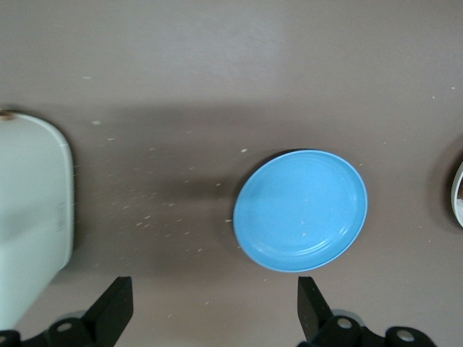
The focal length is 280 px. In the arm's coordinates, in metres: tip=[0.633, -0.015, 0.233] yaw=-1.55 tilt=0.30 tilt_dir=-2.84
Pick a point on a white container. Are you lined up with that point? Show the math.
White container: pixel (36, 159)
Spot straight below the gripper: (211, 157)
Offset right in the picture ≈ -0.186 m
Offset up in the picture ≈ 0.030 m
Picture right, in the arm's axes = (cos(yaw), sin(yaw)) = (cos(-1.55), sin(-1.55)) = (0.021, -1.000)
Picture up, in the arm's axes = (-sin(yaw), cos(yaw)) = (1.000, 0.021)
Move = offset right × picture right + offset up × picture up = -0.186 × (0.021, -1.000) + 0.030 × (1.000, 0.021) = (0.026, 0.187) m
Goal = tip + move = (0.633, -0.015) + (0.026, 0.187) = (0.659, 0.172) m
Length of the move = √(0.026² + 0.187²) = 0.189 m
Lined up (within 0.02 m)? 0.189 ≥ 0.02, so no
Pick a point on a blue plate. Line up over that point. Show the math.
Blue plate: pixel (299, 215)
Spot straight below the gripper: (211, 157)
Offset right in the picture ≈ 0.131 m
Offset up in the picture ≈ -0.095 m
Picture right, in the arm's axes = (cos(yaw), sin(yaw)) = (cos(-1.55), sin(-1.55)) = (0.021, -1.000)
Picture up, in the arm's axes = (-sin(yaw), cos(yaw)) = (1.000, 0.021)
Move = offset right × picture right + offset up × picture up = 0.131 × (0.021, -1.000) + (-0.095) × (1.000, 0.021) = (-0.092, -0.133) m
Goal = tip + move = (0.633, -0.015) + (-0.092, -0.133) = (0.541, -0.148) m
Length of the move = √((-0.092)² + (-0.133)²) = 0.162 m
Lined up before the move (within 0.02 m)? 0.162 ≥ 0.02, so no
